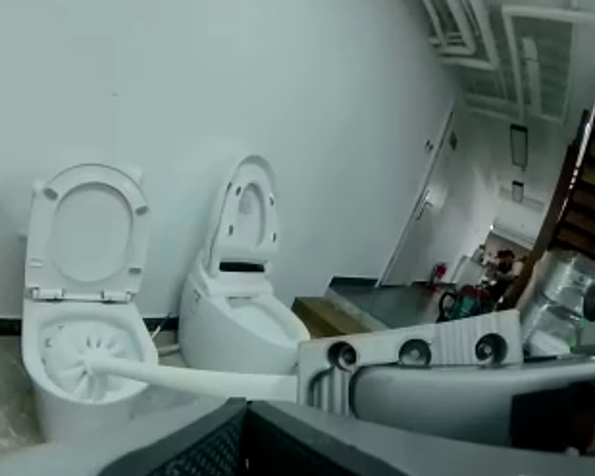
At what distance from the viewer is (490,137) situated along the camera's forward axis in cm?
403.5

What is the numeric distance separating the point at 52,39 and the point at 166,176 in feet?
2.16

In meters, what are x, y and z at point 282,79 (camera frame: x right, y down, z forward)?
(-0.055, -0.768, 1.339)

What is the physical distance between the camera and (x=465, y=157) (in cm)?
357.6

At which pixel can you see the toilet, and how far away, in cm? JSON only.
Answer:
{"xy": [87, 295], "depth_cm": 72.7}

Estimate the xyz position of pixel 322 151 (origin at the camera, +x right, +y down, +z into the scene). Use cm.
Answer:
(15.4, -51.2, 171.8)

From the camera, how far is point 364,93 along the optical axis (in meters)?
1.80

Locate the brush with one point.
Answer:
[89,361]

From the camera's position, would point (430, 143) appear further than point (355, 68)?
Yes

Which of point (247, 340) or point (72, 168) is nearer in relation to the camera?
point (72, 168)

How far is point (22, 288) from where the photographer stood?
0.80 meters

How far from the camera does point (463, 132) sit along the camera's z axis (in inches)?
128.70

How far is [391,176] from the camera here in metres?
2.41

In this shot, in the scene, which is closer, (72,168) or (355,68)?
(72,168)

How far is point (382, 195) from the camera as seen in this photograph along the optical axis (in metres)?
2.41

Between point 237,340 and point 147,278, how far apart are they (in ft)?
1.77

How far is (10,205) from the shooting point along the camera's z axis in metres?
0.70

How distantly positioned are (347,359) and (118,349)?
0.89m

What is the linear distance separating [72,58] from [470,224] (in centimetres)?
565.3
